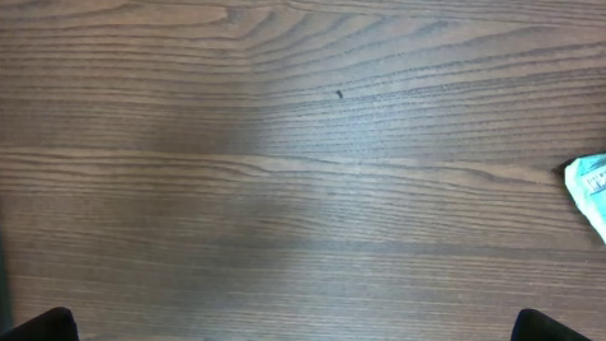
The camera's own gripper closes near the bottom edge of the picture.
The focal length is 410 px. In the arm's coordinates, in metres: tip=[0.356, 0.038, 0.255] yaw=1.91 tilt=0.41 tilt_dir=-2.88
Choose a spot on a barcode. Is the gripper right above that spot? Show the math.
Barcode: pixel (604, 177)
Spot straight below the gripper: (276, 209)
Offset right in the picture: about 0.273 m
Offset up in the picture: about 0.030 m
Picture right, in the arm's axes = (cos(yaw), sin(yaw)) = (cos(1.91), sin(1.91)) = (-0.333, 0.943)
Picture up, in the arm's axes = (-sin(yaw), cos(yaw)) = (-0.943, -0.333)
Move = offset right * picture right + offset up * picture up = 0.273 * (-0.333, 0.943) + 0.030 * (-0.943, -0.333) = (-0.119, 0.247) m
Target = tip + move = (0.356, 0.038) + (-0.119, 0.247) = (0.237, 0.285) m
Length of the move = sqrt((-0.119)^2 + 0.247^2) = 0.274 m
Lined up (within 0.02 m)? 0.274 >= 0.02, so no
